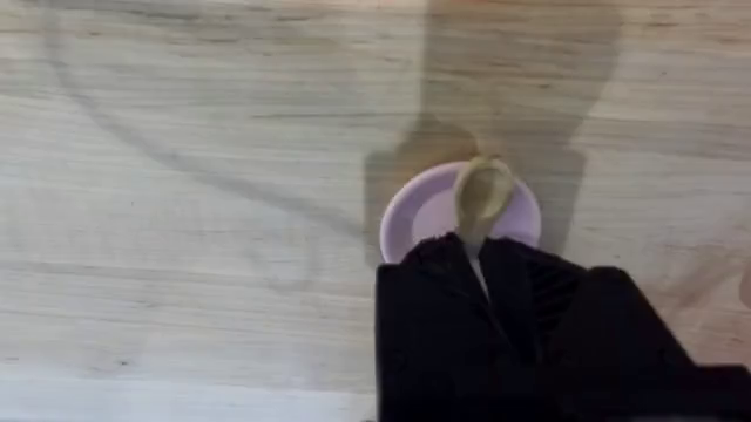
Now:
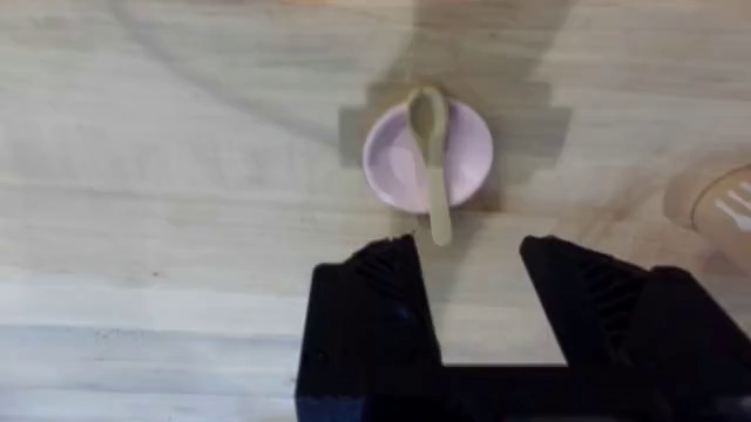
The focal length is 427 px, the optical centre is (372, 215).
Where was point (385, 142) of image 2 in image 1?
[409, 213]
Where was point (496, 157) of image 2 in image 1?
[544, 231]
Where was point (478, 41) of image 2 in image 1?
[525, 95]
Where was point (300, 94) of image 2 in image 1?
[304, 155]
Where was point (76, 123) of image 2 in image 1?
[24, 186]
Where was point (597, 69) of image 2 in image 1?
[670, 130]
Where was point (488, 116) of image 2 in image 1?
[534, 184]
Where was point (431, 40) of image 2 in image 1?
[467, 93]
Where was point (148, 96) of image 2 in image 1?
[114, 155]
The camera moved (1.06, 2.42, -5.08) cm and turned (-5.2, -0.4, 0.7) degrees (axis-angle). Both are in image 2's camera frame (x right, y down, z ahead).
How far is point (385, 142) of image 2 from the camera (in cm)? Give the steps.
In image 1: (409, 213)
Lens distortion: small
Corrected for the turn = (409, 213) rotated by (5.2, 0.4, -0.7) degrees = (412, 174)
Shift in y = 174 - 142 = 32 px
Pixels from centre = 174 - 215 = -41 px
Depth = (focal length × move down - pixels from centre × move ahead) / shift = (427 × 2.42 - (-41) × (-5.08)) / 32 = (1033.34 - 208.28) / 32 = 825.06 / 32 = 25.8 cm
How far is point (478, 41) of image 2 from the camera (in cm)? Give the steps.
In image 1: (525, 95)
Lens distortion: small
Corrected for the turn = (525, 95) rotated by (5.2, 0.4, -0.7) degrees = (531, 50)
Shift in x = 531 - 478 = 53 px
Pixels from centre = 531 - 372 = 159 px
Depth = (focal length × move right - pixels from centre × move ahead) / shift = (427 × 1.06 - 159 × (-5.08)) / 53 = (452.62 - (-807.72)) / 53 = 1260.34 / 53 = 23.8 cm
